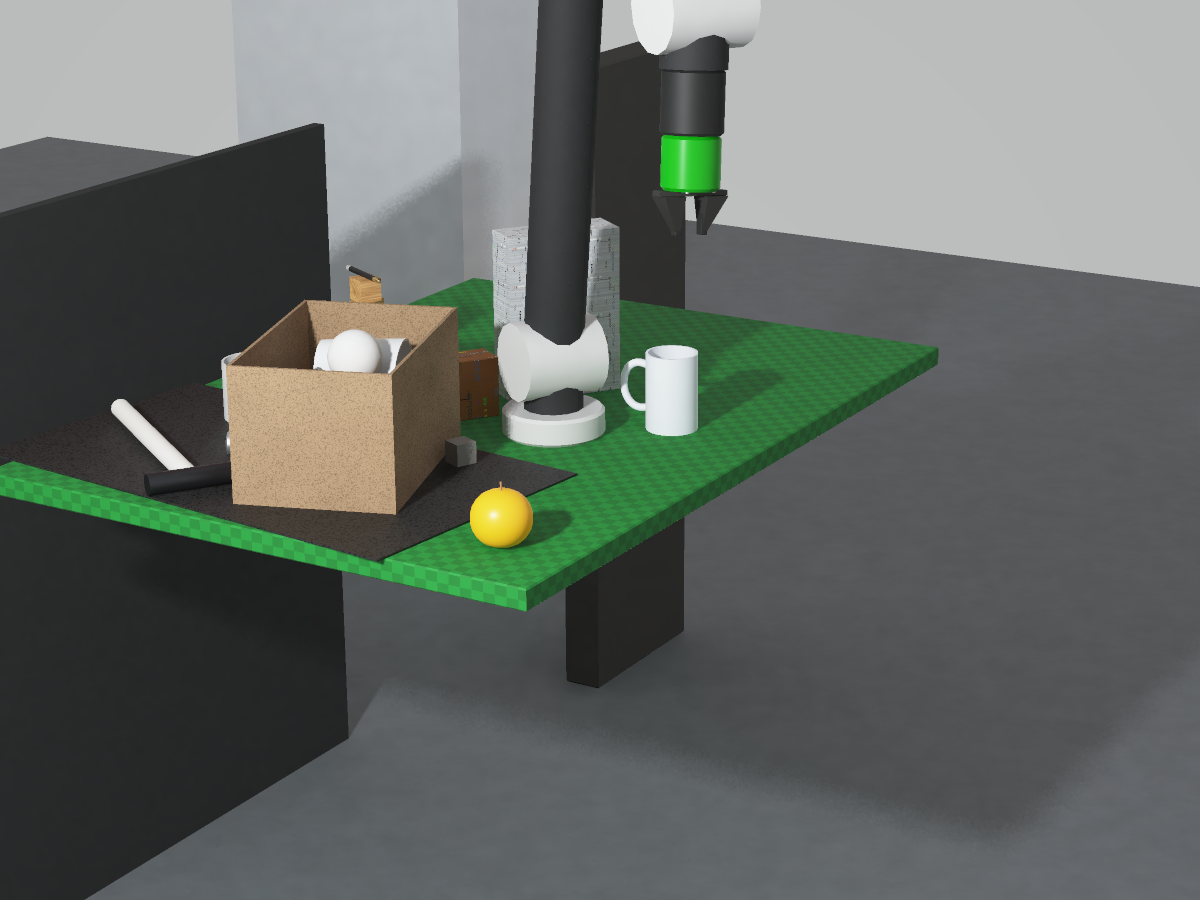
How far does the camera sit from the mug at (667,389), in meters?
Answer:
Relative to the camera, the mug at (667,389) sits at a depth of 3.35 m.
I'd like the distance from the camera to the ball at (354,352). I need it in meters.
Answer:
The range from the camera to the ball at (354,352) is 3.19 m.
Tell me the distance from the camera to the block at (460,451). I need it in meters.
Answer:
The block at (460,451) has a depth from the camera of 3.24 m.
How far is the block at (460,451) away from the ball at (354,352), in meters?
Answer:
Straight-line distance, the block at (460,451) to the ball at (354,352): 0.18 m.
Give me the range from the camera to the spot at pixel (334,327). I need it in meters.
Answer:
The estimated depth of the spot at pixel (334,327) from the camera is 3.35 m.
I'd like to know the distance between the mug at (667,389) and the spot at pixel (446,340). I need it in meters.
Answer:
The 3D distance between the mug at (667,389) and the spot at pixel (446,340) comes to 0.29 m.
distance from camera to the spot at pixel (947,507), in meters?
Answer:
The distance between the lens and the spot at pixel (947,507) is 5.66 m.
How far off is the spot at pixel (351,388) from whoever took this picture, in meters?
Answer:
The range from the camera to the spot at pixel (351,388) is 3.05 m.
